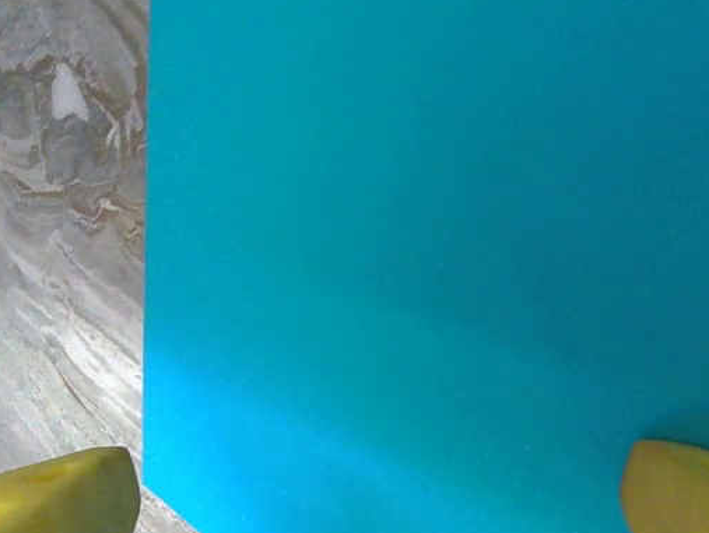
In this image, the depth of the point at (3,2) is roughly 7.3 inches.
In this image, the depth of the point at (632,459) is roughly 3.6 inches.
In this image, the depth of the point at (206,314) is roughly 6.1 inches.
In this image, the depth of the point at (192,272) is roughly 6.1 inches.
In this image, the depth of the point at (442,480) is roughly 4.6 inches.
